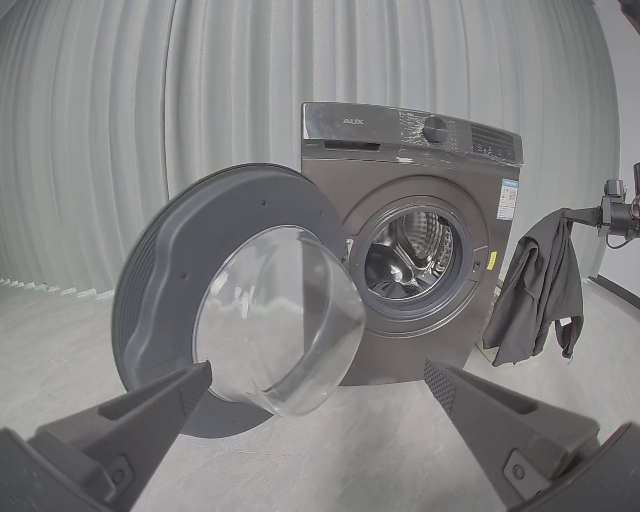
<question>What's the depth to point (x=415, y=407)? Answer in a sentence.</question>
<answer>The estimated depth of point (x=415, y=407) from the camera is 25.3 inches.</answer>
<question>What's the depth to point (x=441, y=117)? Answer in a sentence.</question>
<answer>The estimated depth of point (x=441, y=117) from the camera is 17.4 inches.</answer>
<question>What's the depth to point (x=387, y=366)? Answer in a sentence.</question>
<answer>The estimated depth of point (x=387, y=366) from the camera is 27.4 inches.</answer>
